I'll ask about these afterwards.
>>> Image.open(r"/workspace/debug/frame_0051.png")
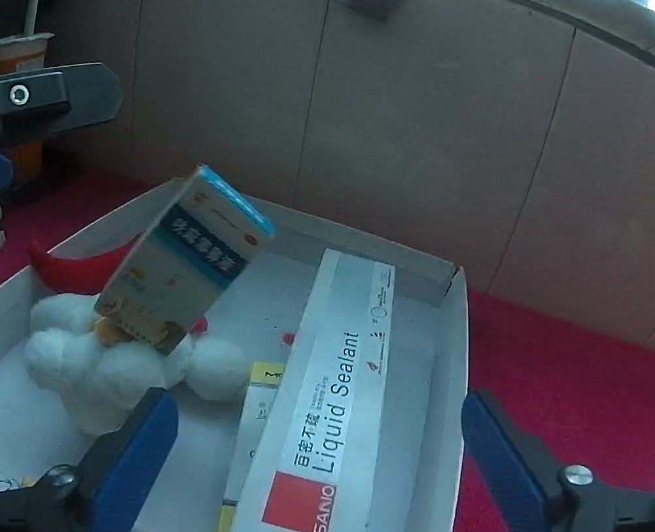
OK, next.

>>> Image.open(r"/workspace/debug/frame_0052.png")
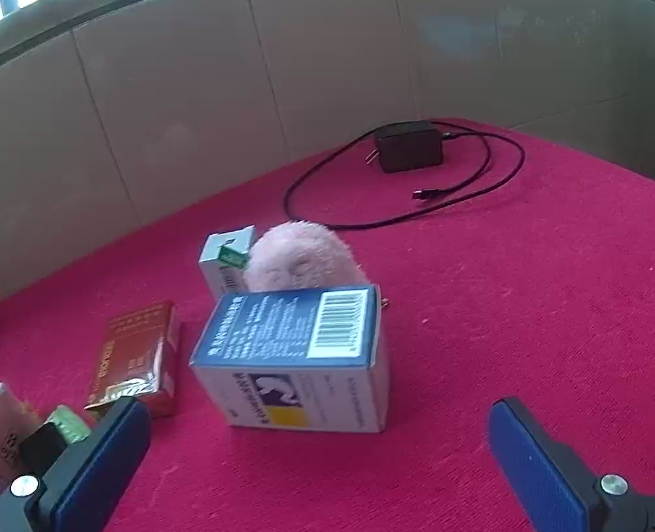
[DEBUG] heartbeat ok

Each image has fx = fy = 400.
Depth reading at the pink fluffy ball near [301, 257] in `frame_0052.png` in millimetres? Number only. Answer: 198
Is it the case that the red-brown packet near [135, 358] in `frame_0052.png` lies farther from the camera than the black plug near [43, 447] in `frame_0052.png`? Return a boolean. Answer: true
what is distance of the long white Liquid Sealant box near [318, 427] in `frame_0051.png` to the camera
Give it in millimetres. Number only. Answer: 140
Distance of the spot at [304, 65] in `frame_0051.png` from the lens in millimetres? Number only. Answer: 314
